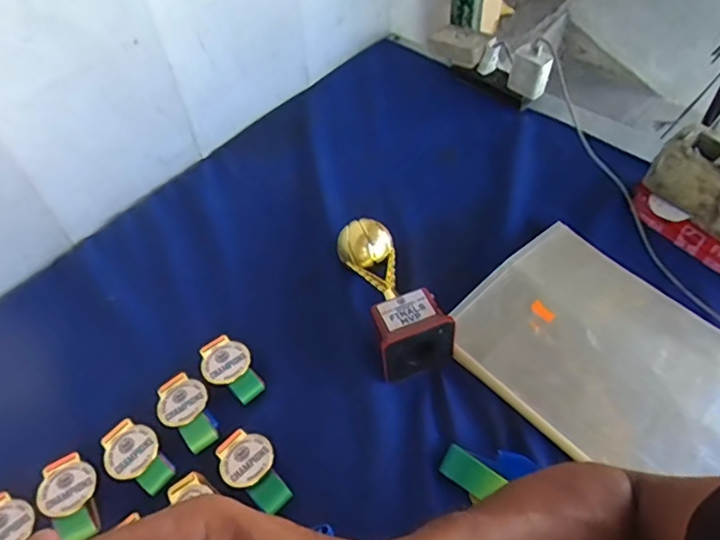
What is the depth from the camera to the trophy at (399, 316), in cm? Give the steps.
Opposite edges: (364, 217), (423, 371)
True size across the line of sight ≈ 17.2 cm
Size in the image = √((423 - 364)² + (371 - 217)²) = 165 px
Focal length ≈ 560 px
Depth = focal length × true size / size in the image = 560 × 17.2 / 165 = 58.4 cm
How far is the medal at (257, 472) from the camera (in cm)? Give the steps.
Opposite edges: (225, 439), (288, 502)
True size across the line of sight ≈ 7.9 cm
Size in the image = √((288 - 225)² + (502 - 439)²) = 89 px
Depth = focal length × true size / size in the image = 560 × 7.9 / 89 = 49.7 cm
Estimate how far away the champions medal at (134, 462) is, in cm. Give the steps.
Opposite edges: (110, 430), (163, 488)
True size across the line of sight ≈ 7.2 cm
Size in the image = √((163 - 110)² + (488 - 430)²) = 79 px
Depth = focal length × true size / size in the image = 560 × 7.2 / 79 = 51.0 cm
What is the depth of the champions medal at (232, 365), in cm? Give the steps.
Opposite edges: (209, 342), (254, 398)
True size across the line of sight ≈ 7.3 cm
Size in the image = √((254 - 209)² + (398 - 342)²) = 72 px
Depth = focal length × true size / size in the image = 560 × 7.3 / 72 = 56.8 cm
